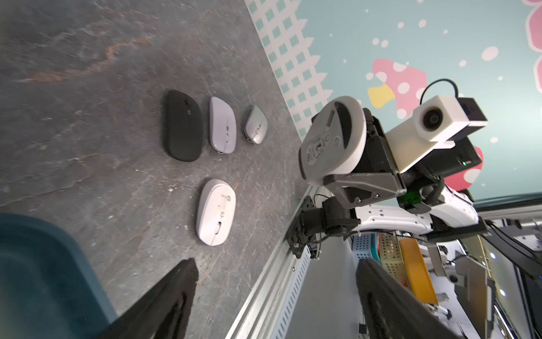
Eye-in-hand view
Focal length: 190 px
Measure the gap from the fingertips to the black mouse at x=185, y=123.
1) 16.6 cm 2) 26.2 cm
2)
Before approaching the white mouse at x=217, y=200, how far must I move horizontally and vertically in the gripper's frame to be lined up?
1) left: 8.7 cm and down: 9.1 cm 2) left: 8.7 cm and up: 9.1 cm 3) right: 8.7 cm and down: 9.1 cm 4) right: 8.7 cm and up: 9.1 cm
1)
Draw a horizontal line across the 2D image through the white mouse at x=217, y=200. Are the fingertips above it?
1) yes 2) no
2)
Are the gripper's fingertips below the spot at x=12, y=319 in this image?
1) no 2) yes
1)
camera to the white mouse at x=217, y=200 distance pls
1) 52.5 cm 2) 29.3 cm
2)
